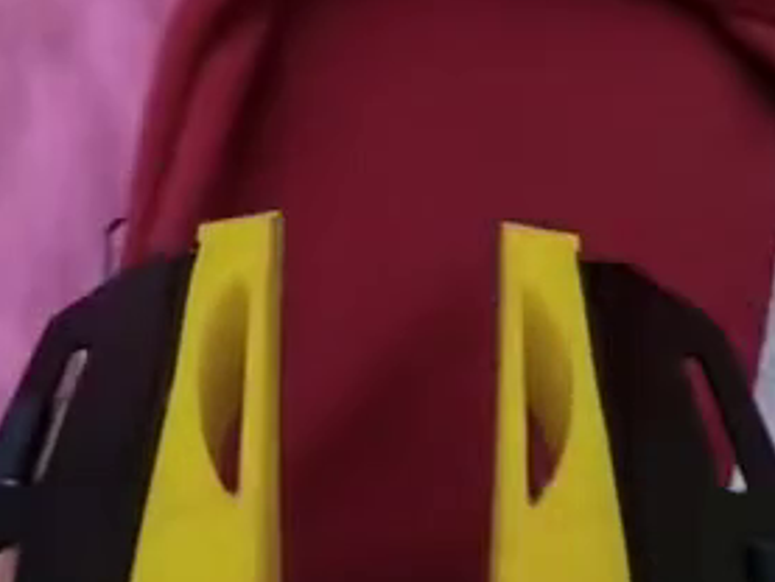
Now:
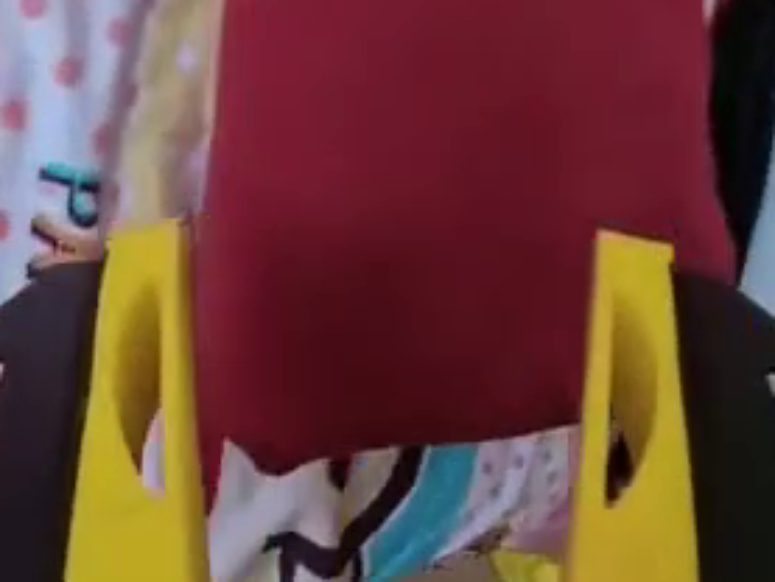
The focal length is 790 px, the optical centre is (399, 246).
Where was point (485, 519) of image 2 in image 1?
out of view
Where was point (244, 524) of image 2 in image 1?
out of view
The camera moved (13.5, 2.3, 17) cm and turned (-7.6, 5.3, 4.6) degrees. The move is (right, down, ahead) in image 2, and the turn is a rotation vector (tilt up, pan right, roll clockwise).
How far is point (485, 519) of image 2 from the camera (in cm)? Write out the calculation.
Match in image 1: out of view, so can't triangulate
Depth by eye ≈ 44.9 cm
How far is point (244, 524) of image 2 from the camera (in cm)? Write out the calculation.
Match in image 1: out of view, so can't triangulate
Depth by eye ≈ 30.7 cm
